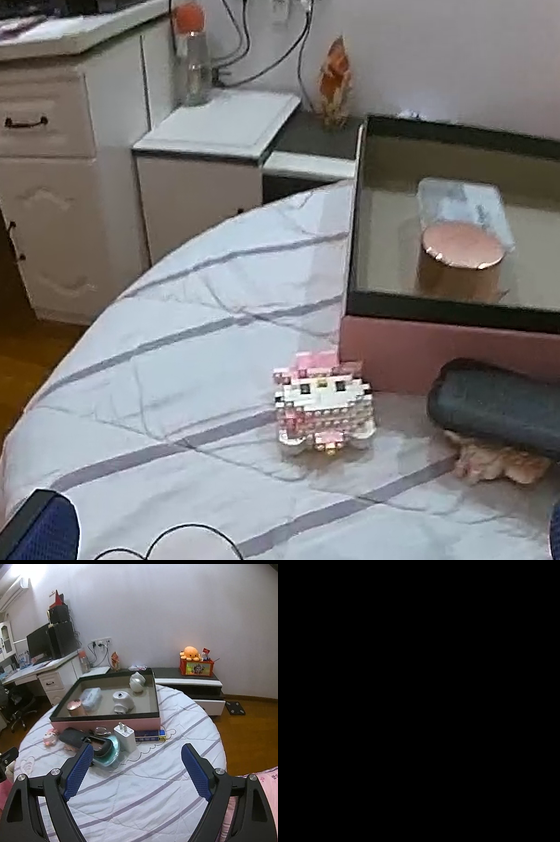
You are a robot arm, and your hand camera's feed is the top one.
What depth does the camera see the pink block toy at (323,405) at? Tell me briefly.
24.6 centimetres or so.

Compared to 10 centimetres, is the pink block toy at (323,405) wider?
No

